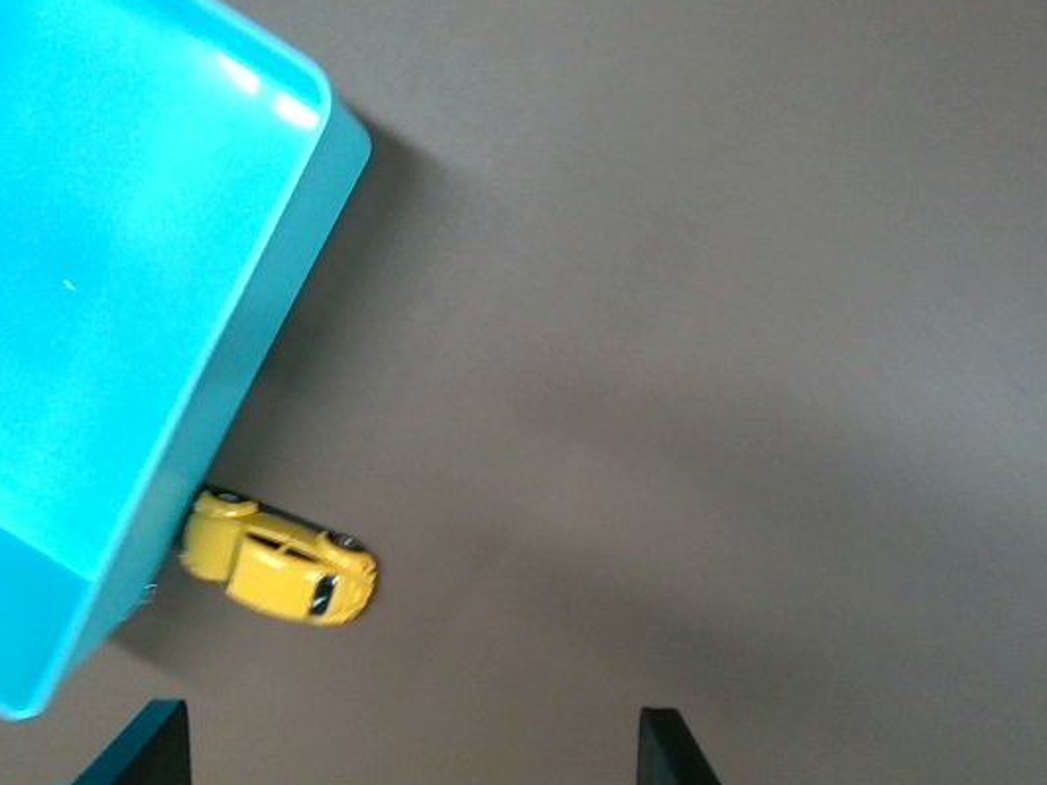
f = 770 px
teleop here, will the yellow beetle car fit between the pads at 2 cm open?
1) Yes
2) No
2) No
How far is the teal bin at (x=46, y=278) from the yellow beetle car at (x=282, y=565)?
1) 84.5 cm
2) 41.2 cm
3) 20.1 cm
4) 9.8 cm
3) 20.1 cm
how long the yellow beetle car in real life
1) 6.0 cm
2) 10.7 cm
2) 10.7 cm
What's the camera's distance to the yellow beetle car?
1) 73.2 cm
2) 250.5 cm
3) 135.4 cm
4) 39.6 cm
4) 39.6 cm
